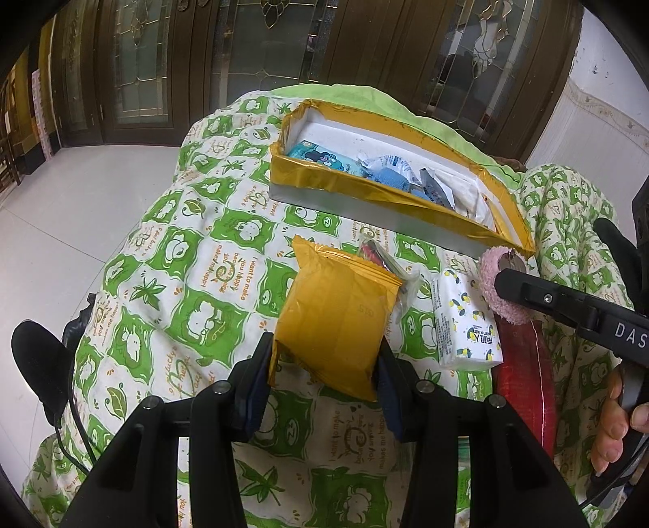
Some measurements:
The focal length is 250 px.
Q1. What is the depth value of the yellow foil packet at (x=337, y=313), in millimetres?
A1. Its depth is about 105 millimetres.

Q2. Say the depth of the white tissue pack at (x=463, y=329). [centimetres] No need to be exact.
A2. Roughly 14 centimetres.

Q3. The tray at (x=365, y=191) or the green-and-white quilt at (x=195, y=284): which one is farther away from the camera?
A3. I think the tray.

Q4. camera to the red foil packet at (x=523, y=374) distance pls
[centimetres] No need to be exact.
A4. Around 14 centimetres.

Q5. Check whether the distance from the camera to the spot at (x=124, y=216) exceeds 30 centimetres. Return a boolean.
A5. true

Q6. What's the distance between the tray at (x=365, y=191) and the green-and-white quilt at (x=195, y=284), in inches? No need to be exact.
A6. roughly 5 inches

